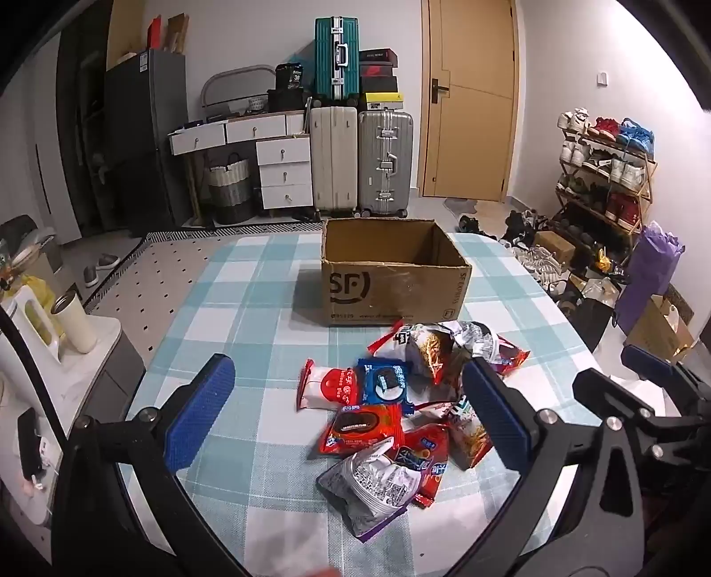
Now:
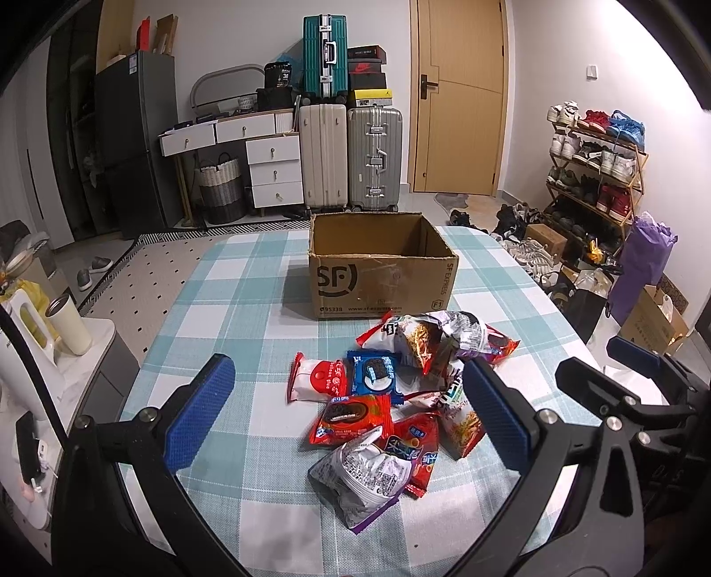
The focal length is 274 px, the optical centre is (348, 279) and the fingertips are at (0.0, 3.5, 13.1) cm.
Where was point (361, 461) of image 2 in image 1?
[372, 471]
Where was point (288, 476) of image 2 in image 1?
[296, 484]
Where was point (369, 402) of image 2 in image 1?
[380, 412]
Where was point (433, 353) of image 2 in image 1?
[445, 363]
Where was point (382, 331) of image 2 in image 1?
[394, 340]
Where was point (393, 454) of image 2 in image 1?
[404, 464]
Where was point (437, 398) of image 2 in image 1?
[447, 409]
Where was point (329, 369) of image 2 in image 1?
[340, 377]
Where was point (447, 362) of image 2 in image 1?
[459, 373]
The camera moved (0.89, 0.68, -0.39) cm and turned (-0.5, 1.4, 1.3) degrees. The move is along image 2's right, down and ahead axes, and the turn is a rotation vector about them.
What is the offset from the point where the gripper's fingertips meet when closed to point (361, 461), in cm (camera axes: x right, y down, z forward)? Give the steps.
In image 1: (372, 471)
Lens distortion: too large to triangulate
Depth by eye ≈ 21.3 cm
Right of the camera ≈ 1.2 cm
Down from the camera ≈ 17.0 cm
Offset = (right, down, depth) - fingertips = (1.2, 17.0, 21.3) - (0.0, 3.5, 13.1) = (1.2, 13.5, 8.2) cm
Is that point where the fingertips would close? no
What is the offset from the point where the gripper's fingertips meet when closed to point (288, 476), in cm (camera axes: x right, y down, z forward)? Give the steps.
In image 1: (296, 484)
Lens distortion: too large to triangulate
Depth by eye ≈ 24.2 cm
Right of the camera ≈ -6.7 cm
Down from the camera ≈ 22.1 cm
Offset = (right, down, depth) - fingertips = (-6.7, 22.1, 24.2) - (0.0, 3.5, 13.1) = (-6.7, 18.6, 11.1) cm
Is that point where the fingertips would close? no
